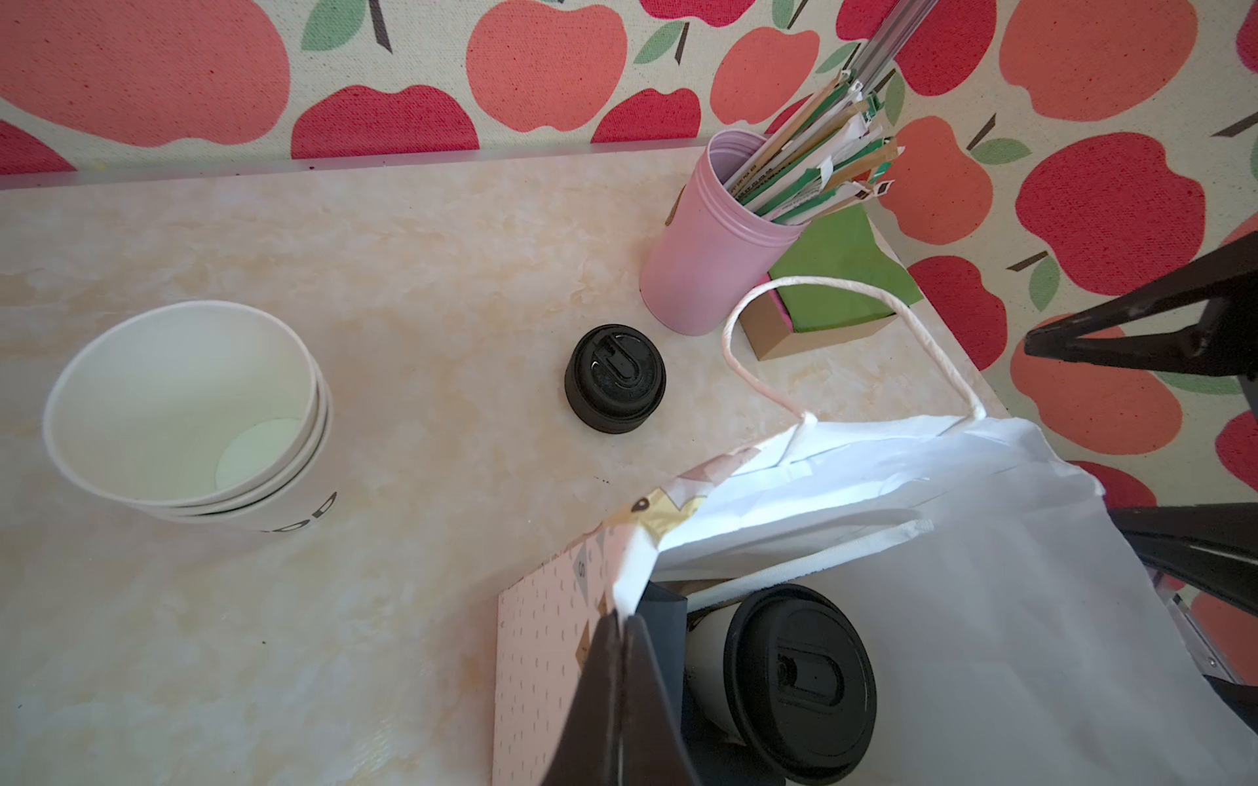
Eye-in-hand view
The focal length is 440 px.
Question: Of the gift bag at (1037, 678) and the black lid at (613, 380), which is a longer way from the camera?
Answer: The black lid lies farther out.

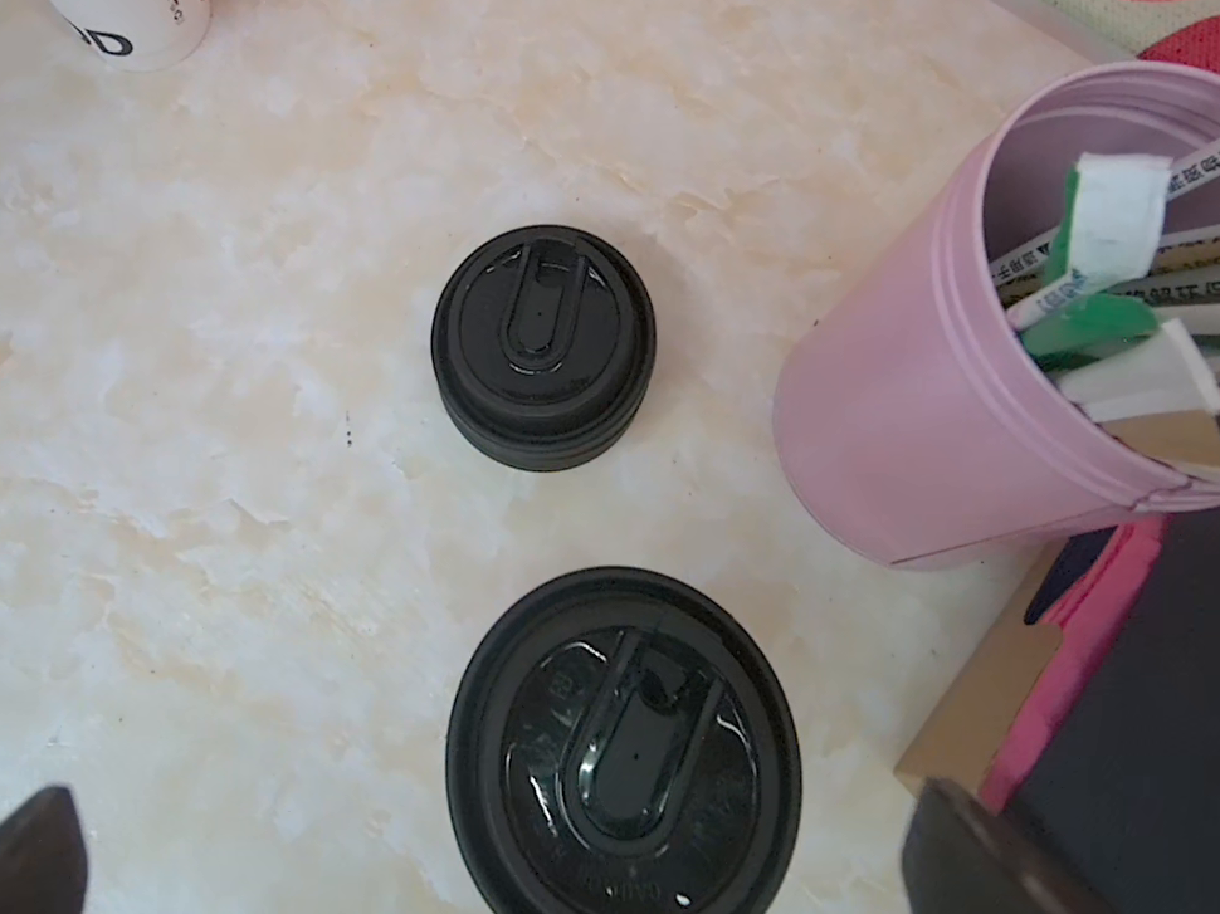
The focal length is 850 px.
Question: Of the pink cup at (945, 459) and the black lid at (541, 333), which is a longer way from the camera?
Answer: The black lid lies farther out.

